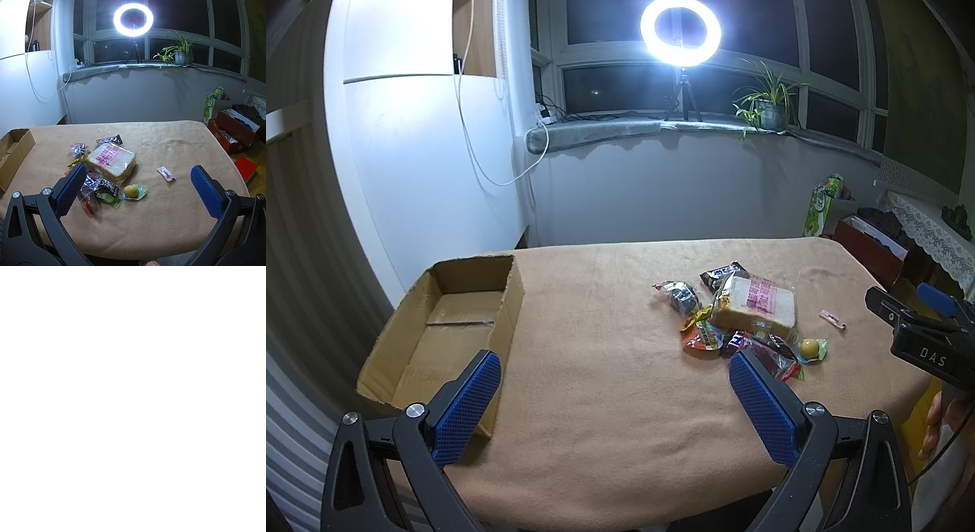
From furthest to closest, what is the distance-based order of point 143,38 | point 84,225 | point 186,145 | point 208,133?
point 143,38 > point 208,133 > point 186,145 > point 84,225

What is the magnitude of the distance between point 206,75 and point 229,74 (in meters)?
0.24

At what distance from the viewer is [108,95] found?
0.84 meters

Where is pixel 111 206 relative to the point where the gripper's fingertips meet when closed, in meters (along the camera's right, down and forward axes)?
(-0.049, 0.112, 0.084)

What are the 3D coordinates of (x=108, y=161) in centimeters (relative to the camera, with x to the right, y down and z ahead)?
(-5.5, 6.3, 27.6)

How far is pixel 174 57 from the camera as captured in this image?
2.474 ft

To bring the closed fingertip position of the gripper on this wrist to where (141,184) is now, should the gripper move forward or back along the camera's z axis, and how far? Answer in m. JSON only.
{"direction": "forward", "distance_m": 0.129}

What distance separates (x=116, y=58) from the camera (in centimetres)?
137.5

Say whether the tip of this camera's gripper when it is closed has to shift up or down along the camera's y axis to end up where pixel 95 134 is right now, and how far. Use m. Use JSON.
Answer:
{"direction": "up", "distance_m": 0.027}

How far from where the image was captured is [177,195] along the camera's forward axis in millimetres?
226

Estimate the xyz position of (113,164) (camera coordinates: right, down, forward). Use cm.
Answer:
(-4.3, 7.0, 27.0)

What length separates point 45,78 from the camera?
2.001 feet

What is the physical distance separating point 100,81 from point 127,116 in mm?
321

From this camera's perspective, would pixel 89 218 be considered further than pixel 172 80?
No

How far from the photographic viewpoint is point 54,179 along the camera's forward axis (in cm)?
26.2

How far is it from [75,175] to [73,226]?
0.18 m

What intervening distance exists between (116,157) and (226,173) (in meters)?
0.28

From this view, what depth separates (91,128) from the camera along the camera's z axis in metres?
0.46

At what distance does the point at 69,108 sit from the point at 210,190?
102.3cm

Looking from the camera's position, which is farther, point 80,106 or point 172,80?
point 80,106

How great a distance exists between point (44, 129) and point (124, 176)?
1.470 ft

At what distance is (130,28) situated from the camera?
0.64 meters

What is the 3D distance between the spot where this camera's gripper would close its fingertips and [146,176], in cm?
16.4

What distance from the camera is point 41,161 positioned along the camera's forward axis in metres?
0.31

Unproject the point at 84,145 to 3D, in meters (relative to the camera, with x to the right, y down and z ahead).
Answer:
(-0.154, 0.040, 0.382)

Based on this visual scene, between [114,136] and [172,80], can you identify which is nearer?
[114,136]

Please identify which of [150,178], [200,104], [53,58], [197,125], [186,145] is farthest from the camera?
[200,104]
